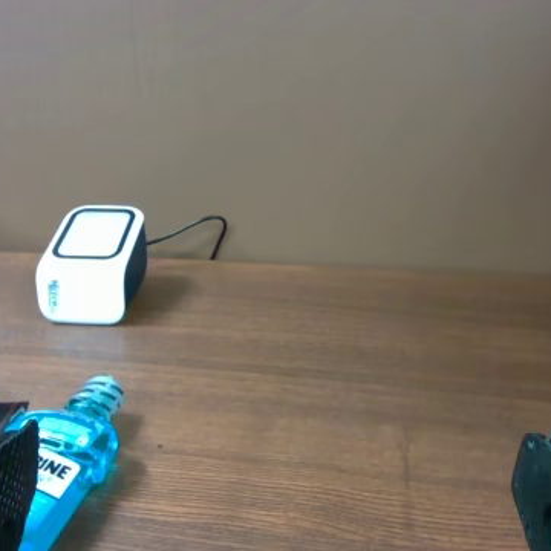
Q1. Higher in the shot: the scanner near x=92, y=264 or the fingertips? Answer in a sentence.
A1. The scanner near x=92, y=264 is higher in the shot.

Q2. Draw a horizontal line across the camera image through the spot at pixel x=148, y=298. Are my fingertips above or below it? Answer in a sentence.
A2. In the camera image, the fingertips are below the spot at pixel x=148, y=298.

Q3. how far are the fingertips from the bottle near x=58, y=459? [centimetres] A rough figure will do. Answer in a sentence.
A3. Measured from the fingertips, the bottle near x=58, y=459 is 25 cm away.

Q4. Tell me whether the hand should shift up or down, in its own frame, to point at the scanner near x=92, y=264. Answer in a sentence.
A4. For pointing at the scanner near x=92, y=264, the required vertical shift in gripper coordinates is down.

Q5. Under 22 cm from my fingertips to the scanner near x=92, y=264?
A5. no

